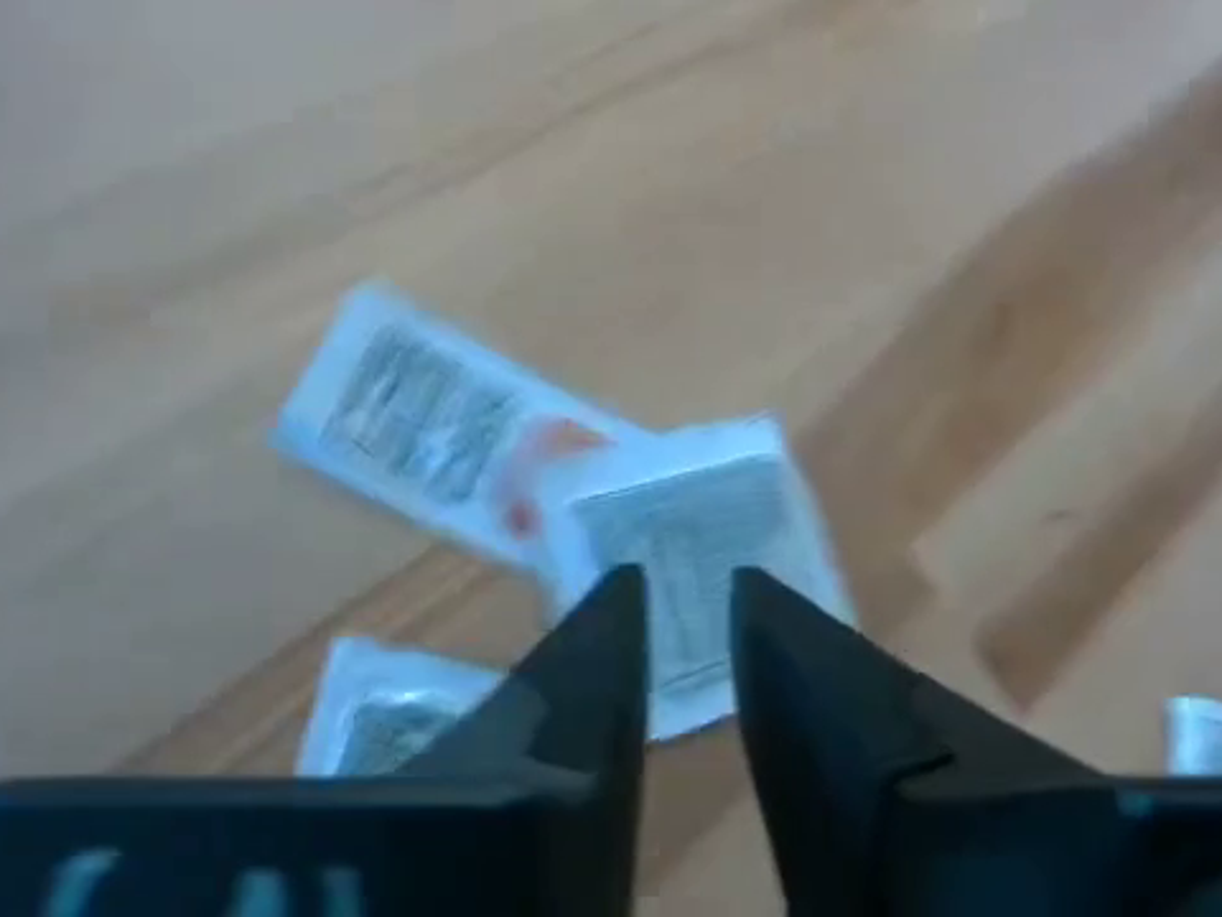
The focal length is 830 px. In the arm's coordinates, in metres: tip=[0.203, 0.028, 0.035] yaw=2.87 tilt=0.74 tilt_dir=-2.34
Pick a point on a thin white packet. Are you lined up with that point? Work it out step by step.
Thin white packet: at (418, 419)
Spot straight below the gripper: (579, 639)
Offset right in the image ~ -0.031 m
Offset up in the image ~ 0.038 m
Image right, in the arm's axes = (cos(yaw), sin(yaw)) = (cos(2.87), sin(2.87)) = (-0.963, 0.268)
Image up, in the arm's axes = (-sin(yaw), cos(yaw)) = (-0.268, -0.963)
Move = offset right * image right + offset up * image up = -0.031 * (-0.963, 0.268) + 0.038 * (-0.268, -0.963) = (0.020, -0.045) m
Target = tip + move = (0.203, 0.028) + (0.020, -0.045) = (0.223, -0.017) m
Distance to move = sqrt(0.020**2 + (-0.045)**2) = 0.049 m
Lined up (within 0.02 m)? 0.049 >= 0.02, so no
